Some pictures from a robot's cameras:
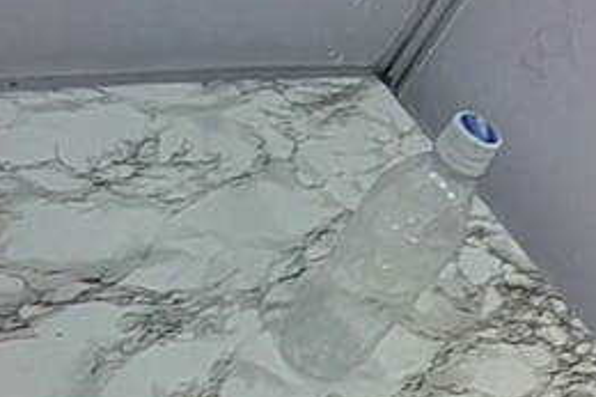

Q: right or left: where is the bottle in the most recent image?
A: right
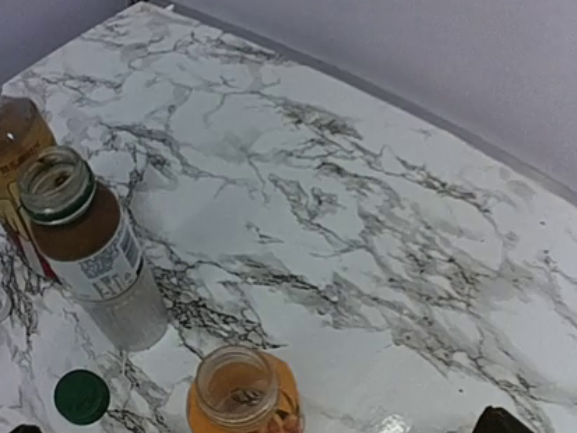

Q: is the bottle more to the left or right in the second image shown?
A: left
